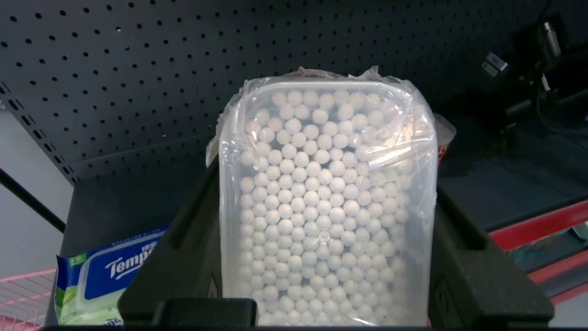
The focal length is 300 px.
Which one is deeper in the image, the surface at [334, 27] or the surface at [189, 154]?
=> The surface at [189, 154].
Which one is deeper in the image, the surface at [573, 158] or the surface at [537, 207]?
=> The surface at [573, 158].
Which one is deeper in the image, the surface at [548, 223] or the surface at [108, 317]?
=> The surface at [548, 223].
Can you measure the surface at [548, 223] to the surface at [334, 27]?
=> 0.446 m.
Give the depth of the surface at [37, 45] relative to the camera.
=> 0.365 m.
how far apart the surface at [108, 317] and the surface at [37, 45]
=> 0.329 m.
